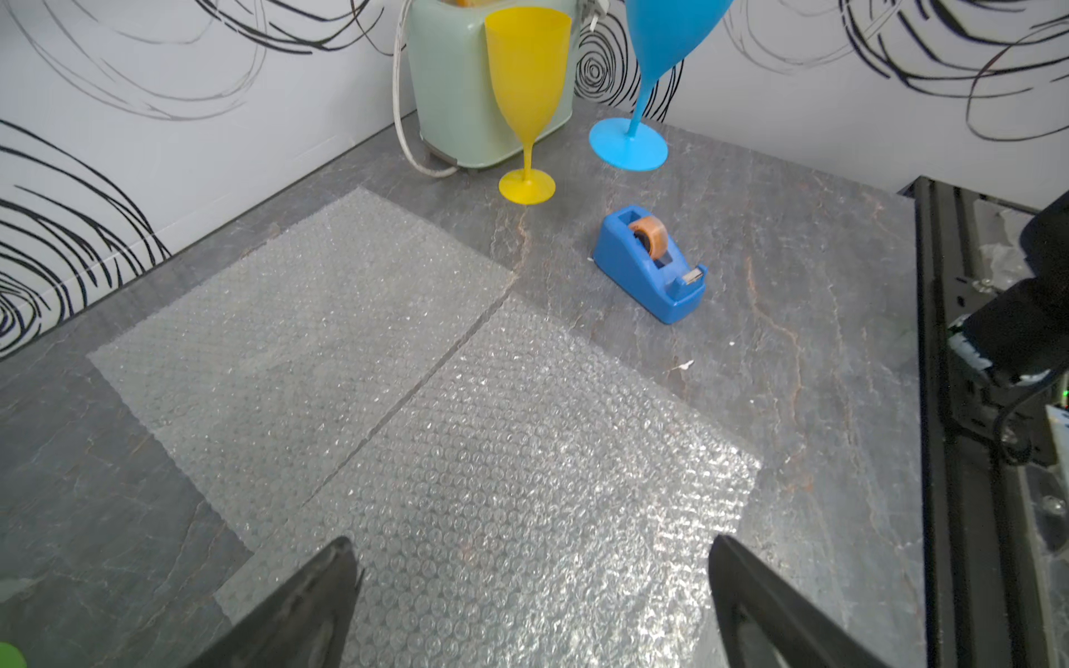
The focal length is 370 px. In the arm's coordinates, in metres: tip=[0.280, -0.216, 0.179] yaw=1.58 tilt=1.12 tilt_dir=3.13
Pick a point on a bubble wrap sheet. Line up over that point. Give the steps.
Bubble wrap sheet: pixel (261, 374)
Going straight down, the gripper lands at: (520, 604)
Gap right in the image ≈ -0.224 m
Gap up in the image ≈ 0.154 m
Image right, in the arm's axes = (cos(yaw), sin(yaw)) = (cos(1.58), sin(1.58)) = (-0.009, 1.000)
Image up, in the arm's axes = (-sin(yaw), cos(yaw)) = (-1.000, -0.009)
Move = gap right · image right + gap up · image up = -0.224 · (-0.009, 1.000) + 0.154 · (-1.000, -0.009) = (-0.152, -0.225) m
Target = tip + move = (0.280, -0.216) + (-0.152, -0.225) = (0.128, -0.441) m
Distance to move = √((-0.152)² + (-0.225)²) = 0.272 m
Lined up already (within 0.02 m)? 0.272 ≥ 0.02, so no
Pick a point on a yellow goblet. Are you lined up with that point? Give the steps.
Yellow goblet: pixel (529, 33)
Going straight down, the gripper lands at: (520, 604)
Gap right in the image ≈ 0.001 m
Gap up in the image ≈ 0.447 m
Image right, in the arm's axes = (cos(yaw), sin(yaw)) = (cos(1.58), sin(1.58)) = (-0.009, 1.000)
Image up, in the arm's axes = (-sin(yaw), cos(yaw)) = (-1.000, -0.009)
Move = gap right · image right + gap up · image up = 0.001 · (-0.009, 1.000) + 0.447 · (-1.000, -0.009) = (-0.447, -0.003) m
Target = tip + move = (0.280, -0.216) + (-0.447, -0.003) = (-0.167, -0.219) m
Distance to move = √((-0.447)² + (-0.003)²) = 0.447 m
Lined up (within 0.02 m)? 0.447 ≥ 0.02, so no
